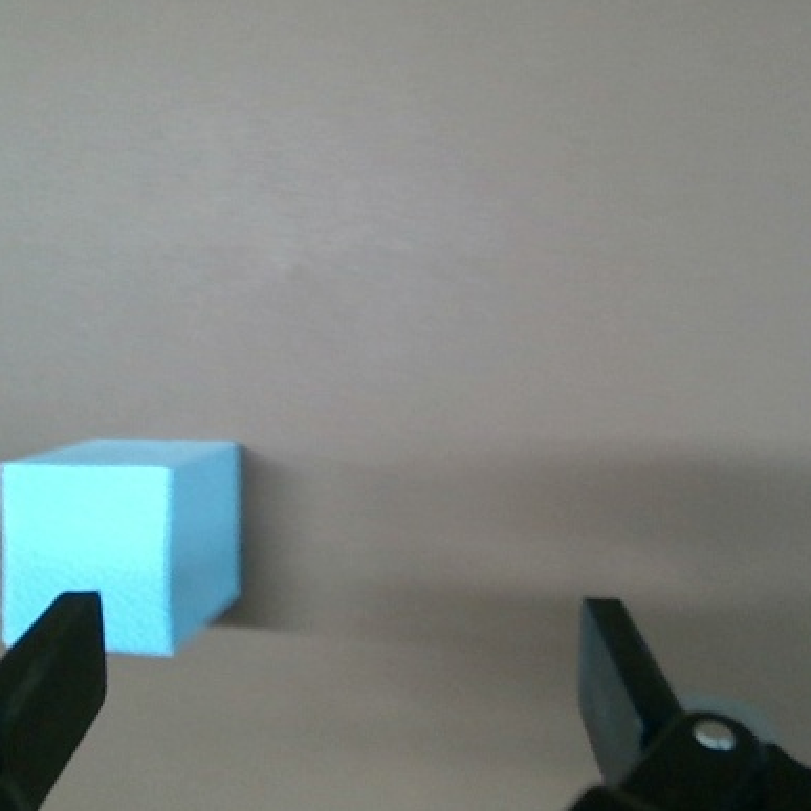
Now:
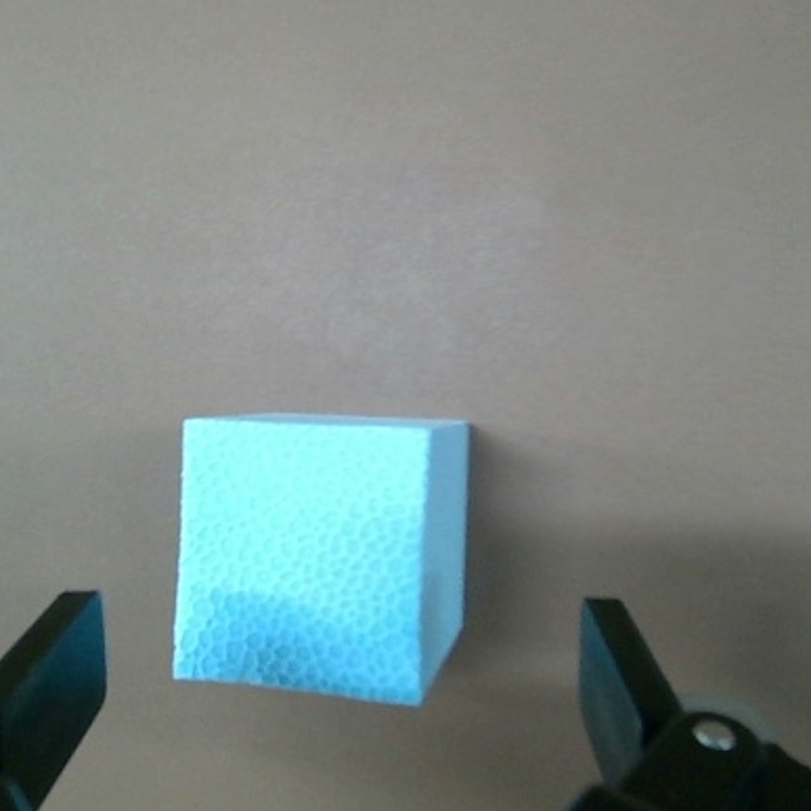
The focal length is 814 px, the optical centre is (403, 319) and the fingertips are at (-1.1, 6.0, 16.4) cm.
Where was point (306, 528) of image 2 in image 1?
[91, 539]
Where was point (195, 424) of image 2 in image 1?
[11, 468]
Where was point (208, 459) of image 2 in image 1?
[21, 493]
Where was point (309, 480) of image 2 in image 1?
[91, 505]
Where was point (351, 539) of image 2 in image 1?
[122, 546]
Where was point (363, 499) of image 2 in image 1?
[129, 518]
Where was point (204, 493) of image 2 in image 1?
[20, 516]
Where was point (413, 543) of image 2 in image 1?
[165, 548]
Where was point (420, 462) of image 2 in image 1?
[166, 492]
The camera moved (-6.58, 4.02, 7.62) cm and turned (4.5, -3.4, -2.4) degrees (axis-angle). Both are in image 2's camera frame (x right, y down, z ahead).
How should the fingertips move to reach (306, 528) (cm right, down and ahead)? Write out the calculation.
Same point in image 1: (91, 539)
Lens distortion: small
With the camera's turn undone = (91, 539) rotated by (-4.5, 3.4, 2.4) degrees = (128, 591)
Disparity in x = 128 − 306 = -178 px
Pixels from centre = 128 − 403 = -275 px
Depth = (focal length × move right − pixels from centre × move ahead) / disparity = (814 × (-6.58) − (-275) × 7.62) / (-178) = (-5356.12 − (-2095.5)) / (-178) = -3260.62 / (-178) = 18.3 cm
Right of the camera = (x − centre x) × depth / focal length = (306 − 403) × 18.3 / 814 = -2.2 cm
Down from the camera = (y − centre y) × depth / focal length = (528 − 319) × 18.3 / 814 = 4.7 cm
Offset = (right, down, depth) − fingertips = (-2.2, 4.7, 18.3) − (-1.1, 6.0, 16.4) = (-1.1, -1.3, 1.9) cm
Between the fingers? no
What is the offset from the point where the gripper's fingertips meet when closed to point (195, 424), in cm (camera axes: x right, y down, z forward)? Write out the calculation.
Same point in image 1: (11, 468)
Lens distortion: small
With the camera's turn undone = (11, 468) rotated by (-4.5, 3.4, 2.4) degrees = (56, 515)
Disparity in x = 56 − 195 = -139 px
Pixels from centre = 56 − 403 = -347 px
Depth = (focal length × move right − pixels from centre × move ahead) / disparity = (814 × (-6.58) − (-347) × 7.62) / (-139) = (-5356.12 − (-2644.14)) / (-139) = -2711.98 / (-139) = 19.5 cm
Right of the camera = (x − centre x) × depth / focal length = (195 − 403) × 19.5 / 814 = -5.0 cm
Down from the camera = (y − centre y) × depth / focal length = (424 − 319) × 19.5 / 814 = 2.5 cm
Offset = (right, down, depth) − fingertips = (-5.0, 2.5, 19.5) − (-1.1, 6.0, 16.4) = (-3.9, -3.5, 3.1) cm
Between the fingers? no
